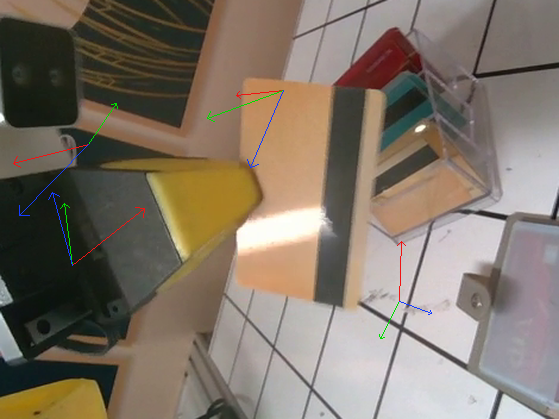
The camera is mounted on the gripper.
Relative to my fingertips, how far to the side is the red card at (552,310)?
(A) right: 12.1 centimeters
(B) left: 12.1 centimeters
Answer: (A)
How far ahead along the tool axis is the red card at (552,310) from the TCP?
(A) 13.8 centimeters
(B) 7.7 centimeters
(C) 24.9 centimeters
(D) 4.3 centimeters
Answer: (A)
